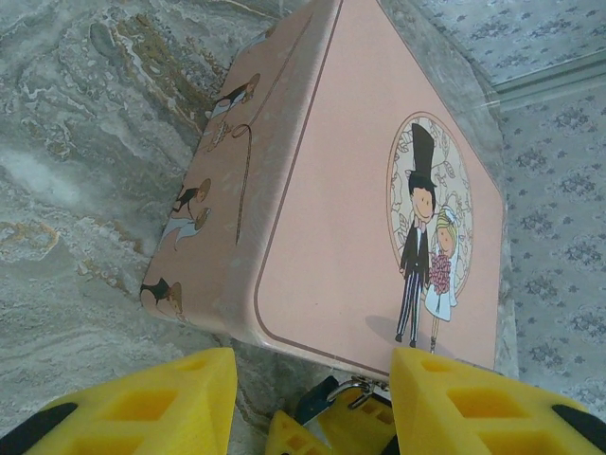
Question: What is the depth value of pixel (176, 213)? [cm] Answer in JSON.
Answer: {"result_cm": 18.4}

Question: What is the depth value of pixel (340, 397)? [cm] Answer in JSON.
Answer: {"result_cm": 23.8}

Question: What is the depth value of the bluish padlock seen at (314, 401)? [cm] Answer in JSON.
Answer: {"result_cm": 23.7}

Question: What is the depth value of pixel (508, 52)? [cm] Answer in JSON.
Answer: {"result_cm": 58.3}

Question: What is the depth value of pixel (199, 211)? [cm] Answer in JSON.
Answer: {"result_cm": 16.7}

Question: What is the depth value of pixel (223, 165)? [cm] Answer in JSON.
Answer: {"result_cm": 16.9}

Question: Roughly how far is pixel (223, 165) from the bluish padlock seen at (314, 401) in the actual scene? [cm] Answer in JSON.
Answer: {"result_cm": 16.1}

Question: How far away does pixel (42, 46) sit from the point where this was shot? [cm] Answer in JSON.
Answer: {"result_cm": 15.3}

